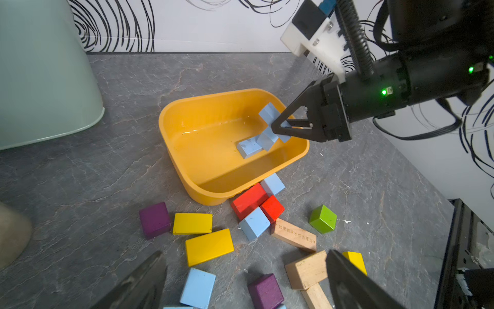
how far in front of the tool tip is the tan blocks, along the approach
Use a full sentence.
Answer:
The remaining forward travel before the fingers are even with the tan blocks is 127 mm.
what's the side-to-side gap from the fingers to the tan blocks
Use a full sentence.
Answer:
I need to move sideways to line up with the tan blocks, and the move is 76 mm right.
